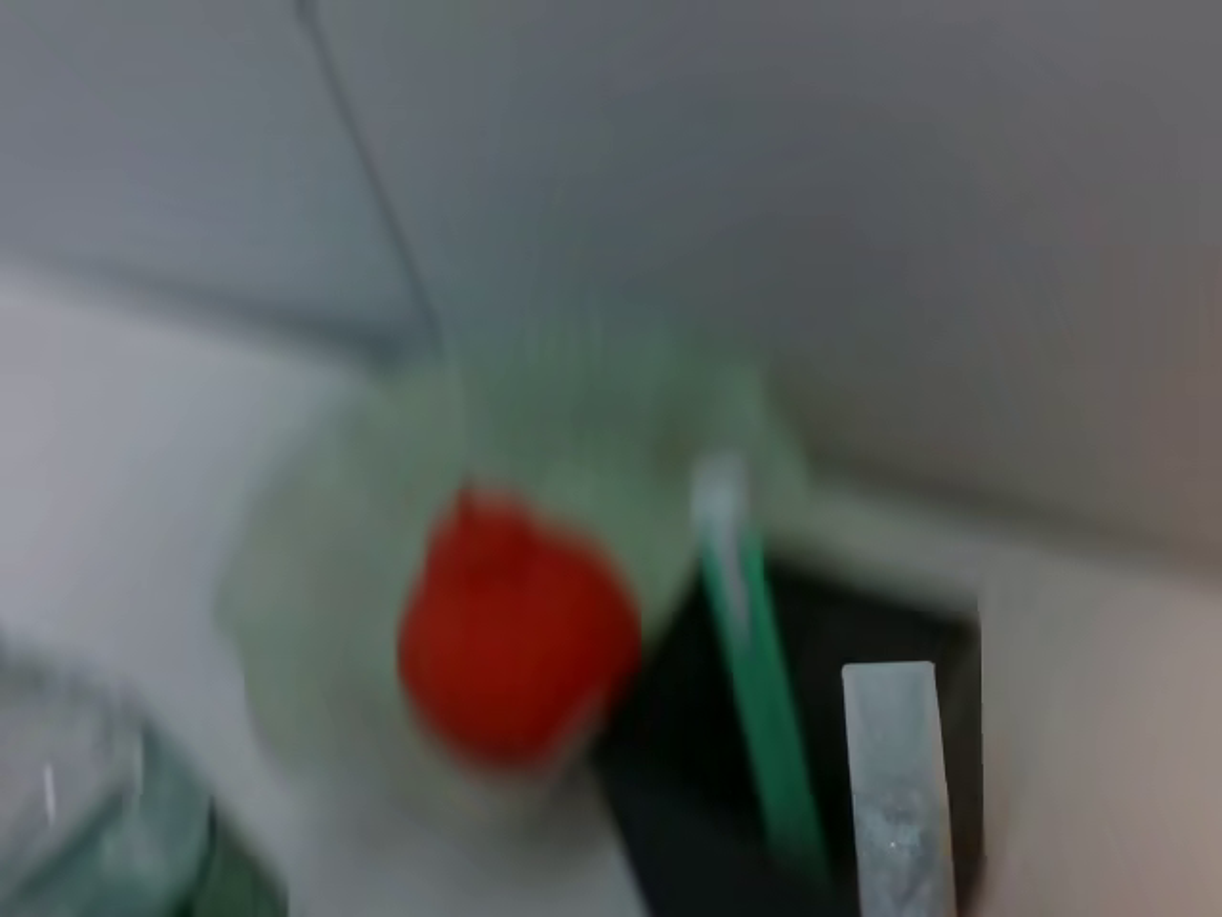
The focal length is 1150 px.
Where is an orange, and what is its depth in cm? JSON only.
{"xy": [514, 633], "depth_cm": 37.2}
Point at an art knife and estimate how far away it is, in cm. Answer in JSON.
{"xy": [760, 684], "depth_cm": 30.0}
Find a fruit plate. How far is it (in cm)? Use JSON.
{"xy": [308, 554], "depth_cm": 44.3}
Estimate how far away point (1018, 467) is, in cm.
43.9
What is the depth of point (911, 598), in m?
0.279
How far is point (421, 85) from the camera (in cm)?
46.7
